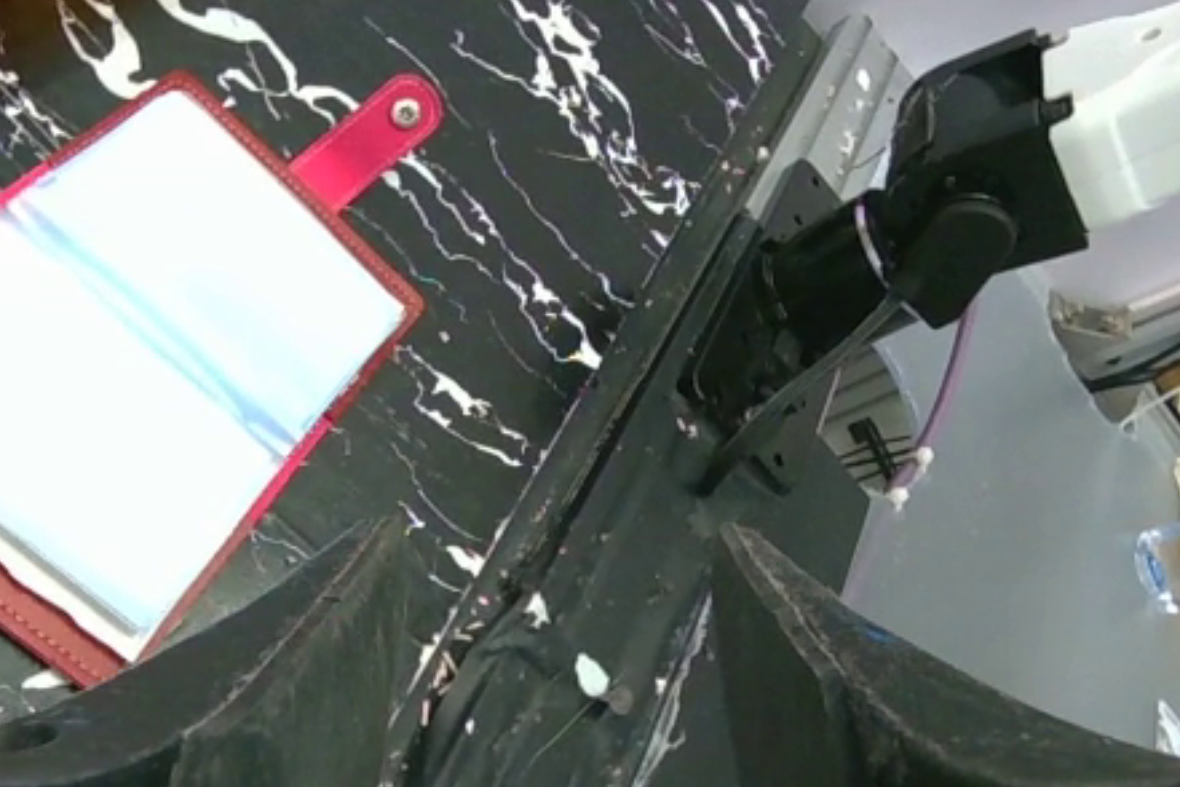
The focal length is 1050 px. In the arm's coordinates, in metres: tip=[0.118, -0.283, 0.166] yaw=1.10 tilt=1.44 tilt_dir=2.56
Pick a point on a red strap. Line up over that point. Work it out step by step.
Red strap: at (402, 116)
Where the gripper would land: (151, 736)
Error right in the picture ≈ 0.029 m
Error up in the picture ≈ 0.198 m
Picture right, in the arm's axes = (cos(yaw), sin(yaw)) = (cos(1.10), sin(1.10)) = (0.454, 0.891)
Picture up, in the arm's axes = (-sin(yaw), cos(yaw)) = (-0.891, 0.454)
Move = error right · picture right + error up · picture up = 0.029 · (0.454, 0.891) + 0.198 · (-0.891, 0.454) = (-0.163, 0.116) m
Goal = tip + move = (0.118, -0.283) + (-0.163, 0.116) = (-0.045, -0.167) m
Length of the move = √((-0.163)² + 0.116²) = 0.200 m
Already lined up (within 0.02 m)? 0.200 ≥ 0.02, so no
